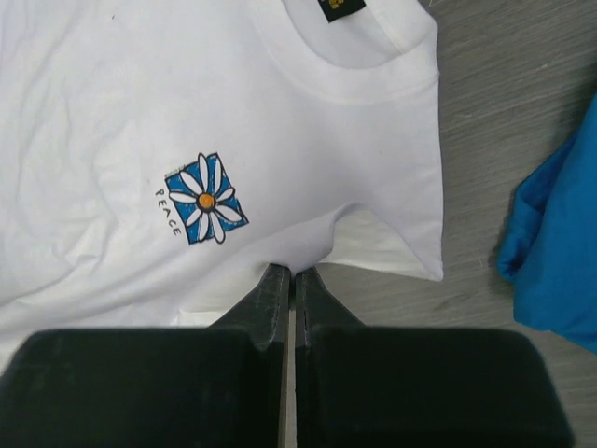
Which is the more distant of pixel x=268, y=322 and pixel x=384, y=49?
It's pixel x=384, y=49.
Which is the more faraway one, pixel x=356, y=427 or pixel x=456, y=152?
Pixel x=456, y=152, by depth.
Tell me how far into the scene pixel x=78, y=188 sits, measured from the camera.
Roughly 39.9 cm from the viewpoint.
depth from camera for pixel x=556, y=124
25.7 cm or so.
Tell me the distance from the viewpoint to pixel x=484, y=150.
Its depth is about 27.4 cm.
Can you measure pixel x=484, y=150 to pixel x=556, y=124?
4.9 cm
